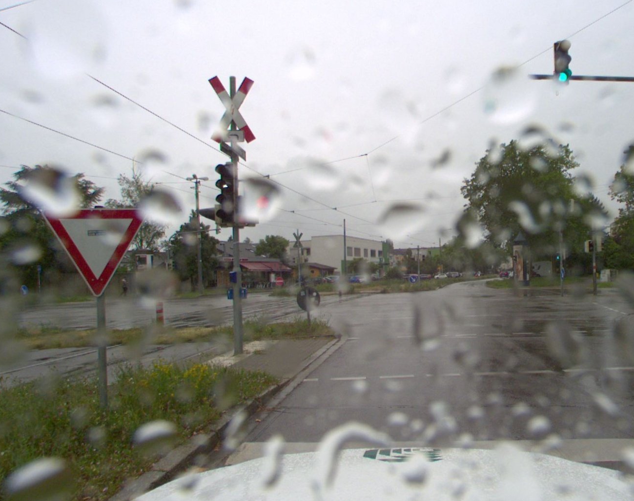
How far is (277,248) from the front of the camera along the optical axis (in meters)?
69.9

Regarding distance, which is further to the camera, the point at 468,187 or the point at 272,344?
the point at 468,187

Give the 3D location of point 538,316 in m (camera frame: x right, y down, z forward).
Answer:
(7.03, 2.06, 14.03)

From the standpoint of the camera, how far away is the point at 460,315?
15.1m

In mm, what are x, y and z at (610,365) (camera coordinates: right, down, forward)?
(4594, 1775, 6722)

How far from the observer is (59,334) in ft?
46.4

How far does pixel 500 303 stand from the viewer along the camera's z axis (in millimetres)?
19170

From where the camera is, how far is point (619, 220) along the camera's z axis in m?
40.5

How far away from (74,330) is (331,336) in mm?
8407

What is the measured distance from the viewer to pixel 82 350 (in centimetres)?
1173

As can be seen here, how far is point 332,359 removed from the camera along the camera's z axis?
330 inches

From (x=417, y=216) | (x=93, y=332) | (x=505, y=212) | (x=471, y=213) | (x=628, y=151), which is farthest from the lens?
(x=471, y=213)

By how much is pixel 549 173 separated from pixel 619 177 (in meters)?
7.00

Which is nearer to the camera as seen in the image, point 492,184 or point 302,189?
point 302,189

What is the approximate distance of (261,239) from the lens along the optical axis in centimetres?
7202

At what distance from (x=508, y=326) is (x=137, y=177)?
46.6m

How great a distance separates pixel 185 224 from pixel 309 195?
1897 inches

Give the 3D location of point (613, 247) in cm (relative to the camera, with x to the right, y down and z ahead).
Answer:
(4775, -57, 6970)

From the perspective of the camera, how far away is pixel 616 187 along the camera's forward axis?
37.3 metres

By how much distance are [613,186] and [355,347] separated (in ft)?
124

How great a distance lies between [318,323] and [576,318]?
782 centimetres

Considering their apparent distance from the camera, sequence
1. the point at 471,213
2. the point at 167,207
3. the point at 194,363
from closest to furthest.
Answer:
the point at 194,363 < the point at 471,213 < the point at 167,207

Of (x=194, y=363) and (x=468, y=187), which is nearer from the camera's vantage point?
(x=194, y=363)
